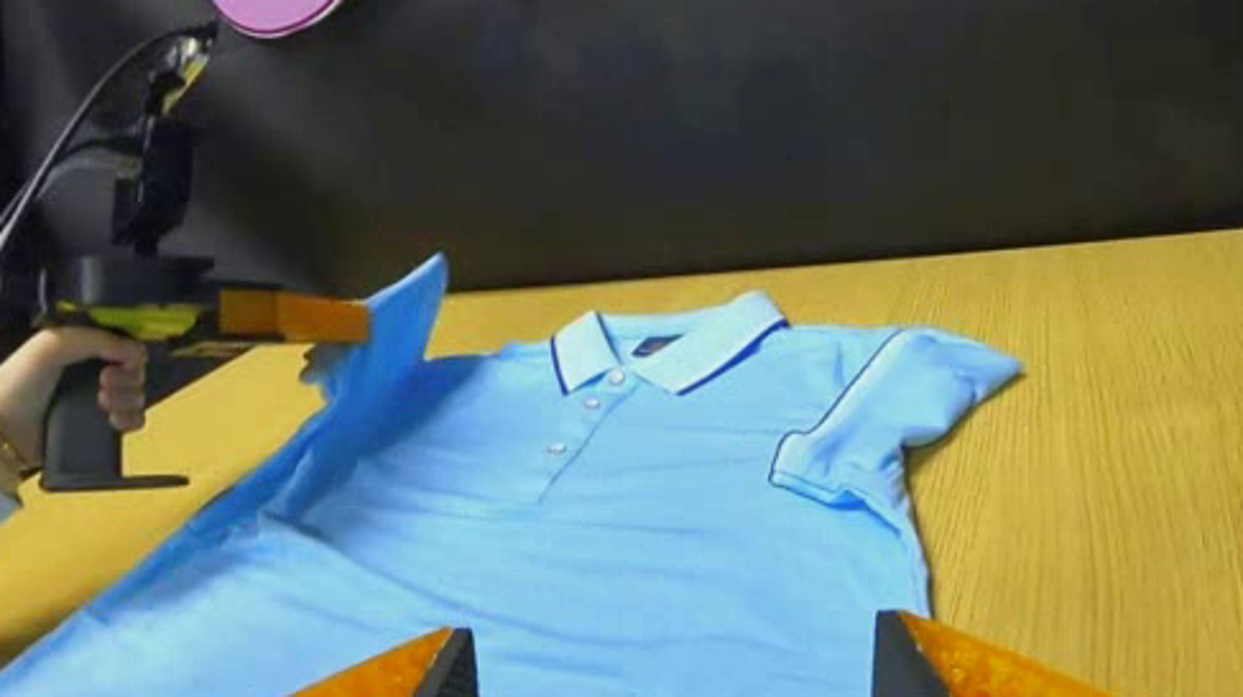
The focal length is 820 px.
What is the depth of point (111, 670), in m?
0.288
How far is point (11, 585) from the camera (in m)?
0.369
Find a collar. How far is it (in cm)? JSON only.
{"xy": [715, 335], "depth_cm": 56.0}
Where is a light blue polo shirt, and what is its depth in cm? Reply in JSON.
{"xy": [601, 496], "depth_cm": 39.9}
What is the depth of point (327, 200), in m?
0.795
